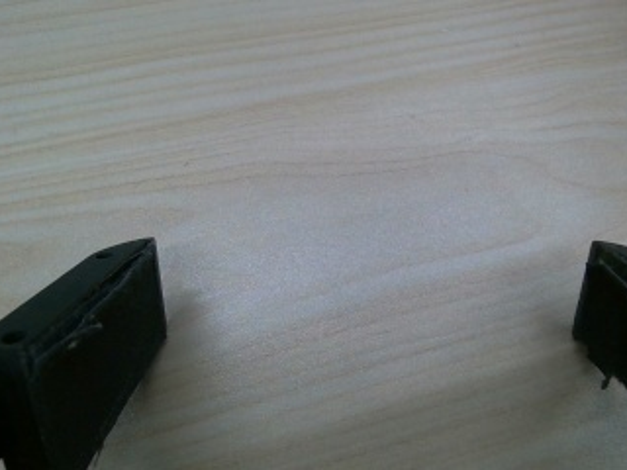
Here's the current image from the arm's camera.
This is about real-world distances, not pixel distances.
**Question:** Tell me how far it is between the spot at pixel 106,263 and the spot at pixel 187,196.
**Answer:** The spot at pixel 187,196 lies at a distance from the spot at pixel 106,263 of about 4.3 cm.

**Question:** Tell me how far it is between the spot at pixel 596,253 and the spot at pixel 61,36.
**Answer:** The spot at pixel 61,36 lies at a distance from the spot at pixel 596,253 of about 17.1 cm.

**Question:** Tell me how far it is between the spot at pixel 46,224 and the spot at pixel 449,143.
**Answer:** The spot at pixel 449,143 lies at a distance from the spot at pixel 46,224 of about 11.3 cm.

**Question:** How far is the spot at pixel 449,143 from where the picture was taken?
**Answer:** Along the camera's viewing axis, the spot at pixel 449,143 is 12.2 cm out.

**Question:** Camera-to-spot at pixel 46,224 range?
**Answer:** From the viewpoint of this photo, the spot at pixel 46,224 is 11.4 cm away.

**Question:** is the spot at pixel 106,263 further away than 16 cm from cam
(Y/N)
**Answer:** N

